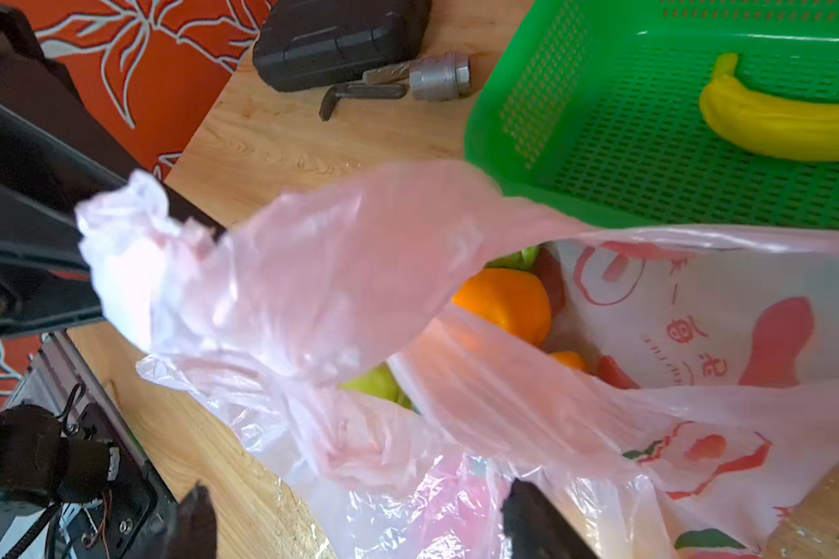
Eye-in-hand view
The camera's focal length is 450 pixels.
Aligning the TCP with the fruit at (771, 125) requires a shift to the right.
To point straight at the fruit at (771, 125), the robot's hand shifts in its camera picture up.
Along the gripper's pointing direction, the fruit at (771, 125) lies ahead of the fingertips by 10.1 in.
